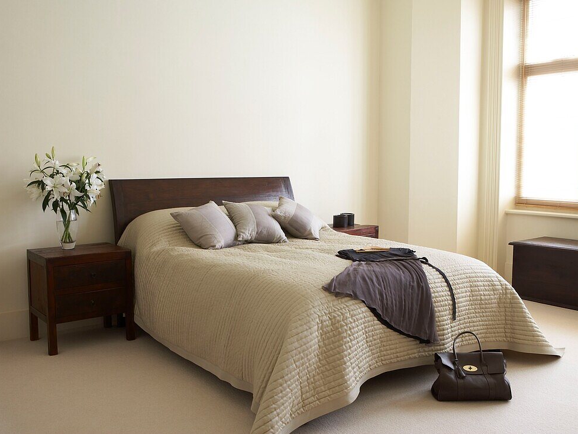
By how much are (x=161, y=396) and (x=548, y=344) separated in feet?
7.07

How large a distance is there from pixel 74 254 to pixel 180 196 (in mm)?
993

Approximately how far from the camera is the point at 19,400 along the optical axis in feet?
8.67

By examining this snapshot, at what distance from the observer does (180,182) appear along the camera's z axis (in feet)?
13.5

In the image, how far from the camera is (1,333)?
11.5 ft

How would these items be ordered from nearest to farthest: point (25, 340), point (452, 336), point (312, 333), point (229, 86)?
point (312, 333), point (452, 336), point (25, 340), point (229, 86)

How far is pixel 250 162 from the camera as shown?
4588mm

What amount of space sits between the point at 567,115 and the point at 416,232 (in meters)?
1.71

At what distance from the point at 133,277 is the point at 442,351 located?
6.51 ft

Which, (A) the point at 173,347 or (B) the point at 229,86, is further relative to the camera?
(B) the point at 229,86

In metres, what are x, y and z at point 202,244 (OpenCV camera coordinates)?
(-0.55, 0.17, 3.46)

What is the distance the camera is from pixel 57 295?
323 centimetres

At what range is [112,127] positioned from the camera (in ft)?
12.6

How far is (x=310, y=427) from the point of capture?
93.0 inches

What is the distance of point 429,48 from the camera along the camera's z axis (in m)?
5.09

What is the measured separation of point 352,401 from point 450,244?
10.1ft

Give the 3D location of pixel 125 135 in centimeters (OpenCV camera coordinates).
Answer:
(-115, -57, 389)

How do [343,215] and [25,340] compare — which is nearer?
[25,340]

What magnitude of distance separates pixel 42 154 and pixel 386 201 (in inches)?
126

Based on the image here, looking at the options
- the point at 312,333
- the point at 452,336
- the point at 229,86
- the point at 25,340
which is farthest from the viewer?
the point at 229,86

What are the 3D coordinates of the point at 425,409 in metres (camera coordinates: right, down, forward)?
(0.63, 0.89, 2.52)

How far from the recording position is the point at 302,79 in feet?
16.0

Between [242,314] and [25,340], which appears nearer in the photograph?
[242,314]
